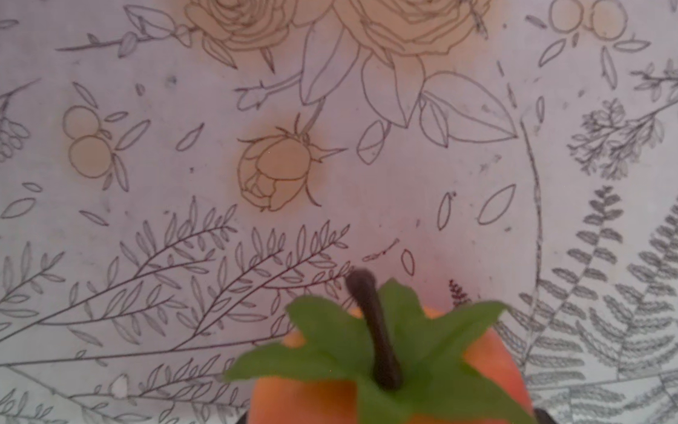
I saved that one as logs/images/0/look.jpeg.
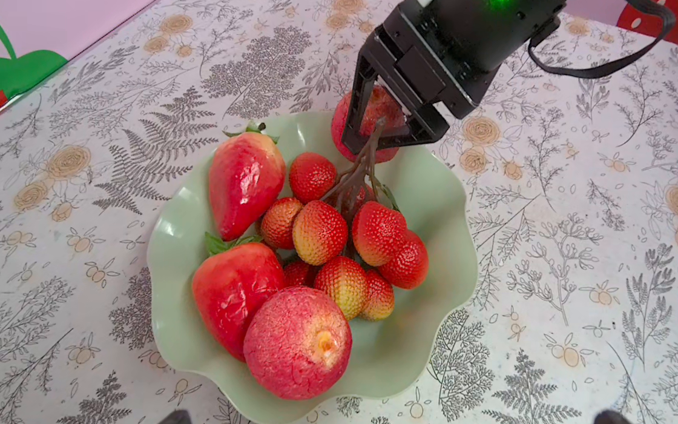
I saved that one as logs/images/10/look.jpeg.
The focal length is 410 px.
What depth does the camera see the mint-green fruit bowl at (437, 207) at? Looks like 30.5 cm.
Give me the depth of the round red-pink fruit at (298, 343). I'd say 21.5 cm.
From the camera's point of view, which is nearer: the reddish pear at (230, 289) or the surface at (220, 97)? The reddish pear at (230, 289), it seems.
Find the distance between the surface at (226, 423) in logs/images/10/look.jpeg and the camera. 29.9 cm from the camera.
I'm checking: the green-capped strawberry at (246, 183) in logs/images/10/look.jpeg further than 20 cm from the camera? Yes.
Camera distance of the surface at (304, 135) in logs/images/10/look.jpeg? The camera is 34.8 cm from the surface at (304, 135) in logs/images/10/look.jpeg.
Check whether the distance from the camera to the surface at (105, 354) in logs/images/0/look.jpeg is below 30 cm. Yes.
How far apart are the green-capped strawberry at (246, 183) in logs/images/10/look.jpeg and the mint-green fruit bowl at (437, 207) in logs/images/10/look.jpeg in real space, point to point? That's roughly 14.0 cm.
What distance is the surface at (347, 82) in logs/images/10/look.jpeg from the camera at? Estimated at 45.7 cm.
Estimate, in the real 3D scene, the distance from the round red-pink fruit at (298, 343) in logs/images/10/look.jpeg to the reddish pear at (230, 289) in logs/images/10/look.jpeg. It comes to 6.9 cm.
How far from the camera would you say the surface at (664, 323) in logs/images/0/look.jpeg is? Roughly 9.7 cm from the viewpoint.
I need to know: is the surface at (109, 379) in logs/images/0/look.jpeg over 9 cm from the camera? Yes.
